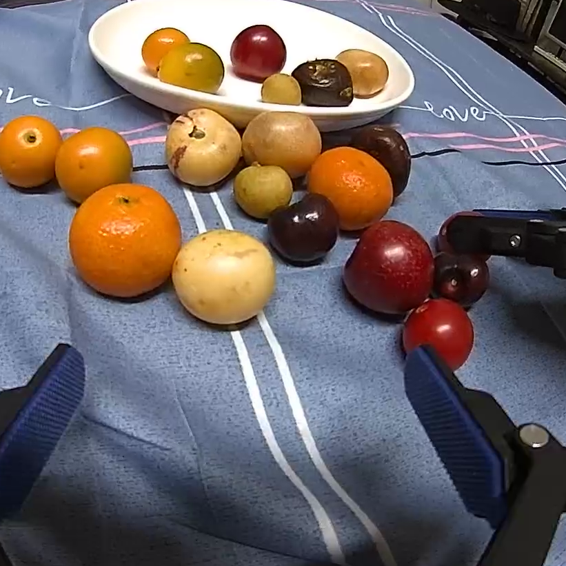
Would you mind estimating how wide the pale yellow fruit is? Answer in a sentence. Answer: In reality, the pale yellow fruit is 3.8 cm wide.
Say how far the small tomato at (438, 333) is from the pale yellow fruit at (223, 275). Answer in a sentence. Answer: As the crow flies, the small tomato to the pale yellow fruit is 8.7 cm.
